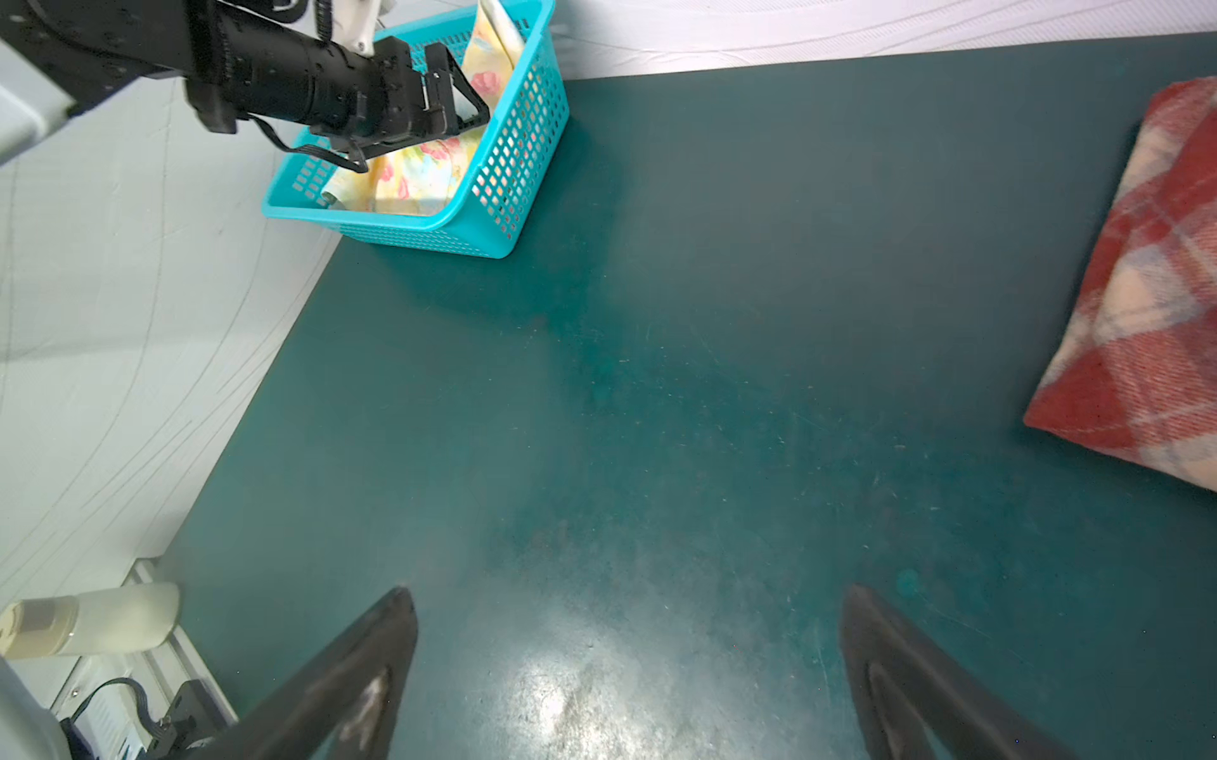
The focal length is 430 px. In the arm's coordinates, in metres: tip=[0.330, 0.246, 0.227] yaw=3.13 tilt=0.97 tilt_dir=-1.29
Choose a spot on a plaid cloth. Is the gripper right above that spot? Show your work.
Plaid cloth: pixel (1126, 394)
Spot straight below the gripper: (749, 595)
Gap right in the image ≈ 0.199 m
Gap up in the image ≈ 0.083 m
Image right, in the arm's axes = (cos(yaw), sin(yaw)) = (cos(3.13), sin(3.13)) = (-1.000, 0.012)
Image up, in the arm's axes = (-sin(yaw), cos(yaw)) = (-0.012, -1.000)
Move = gap right * image right + gap up * image up = 0.199 * (-1.000, 0.012) + 0.083 * (-0.012, -1.000) = (-0.200, -0.081) m
New position = tip + move = (0.330, 0.246) + (-0.200, -0.081) = (0.130, 0.165) m
Distance to move = sqrt((-0.200)^2 + (-0.081)^2) = 0.216 m
Lined up (within 0.02 m)? 0.216 >= 0.02, so no
